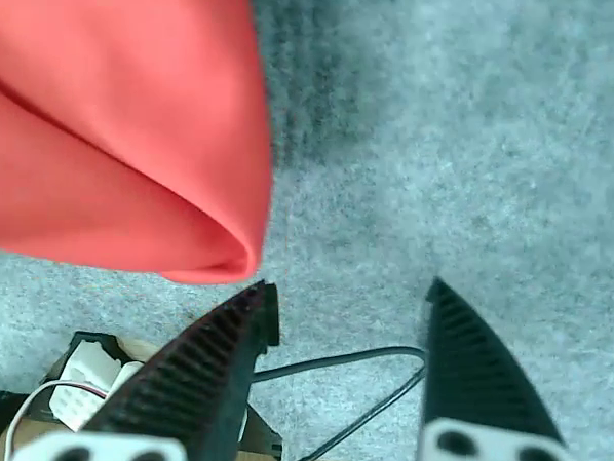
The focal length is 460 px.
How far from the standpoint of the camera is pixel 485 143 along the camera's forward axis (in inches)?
6.26

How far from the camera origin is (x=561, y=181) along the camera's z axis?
16.3cm

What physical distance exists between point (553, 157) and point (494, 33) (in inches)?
1.90

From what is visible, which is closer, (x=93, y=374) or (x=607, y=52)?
(x=607, y=52)

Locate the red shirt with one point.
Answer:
(116,144)

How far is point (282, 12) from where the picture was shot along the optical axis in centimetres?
14.4

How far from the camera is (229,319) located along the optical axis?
0.376 feet

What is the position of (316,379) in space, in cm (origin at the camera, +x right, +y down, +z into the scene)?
(0.5, 7.7, 24.3)

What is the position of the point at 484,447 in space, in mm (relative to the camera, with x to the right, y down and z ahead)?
(28, 35, 75)

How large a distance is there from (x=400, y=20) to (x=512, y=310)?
0.421ft

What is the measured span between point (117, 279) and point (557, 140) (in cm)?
19.3

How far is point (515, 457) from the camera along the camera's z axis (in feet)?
0.241

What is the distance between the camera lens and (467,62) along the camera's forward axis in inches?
5.70

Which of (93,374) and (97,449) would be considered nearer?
(97,449)

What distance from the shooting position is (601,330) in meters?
0.199

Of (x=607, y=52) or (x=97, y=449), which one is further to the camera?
(x=607, y=52)

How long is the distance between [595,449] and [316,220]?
197 mm

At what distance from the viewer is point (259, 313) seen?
121 mm
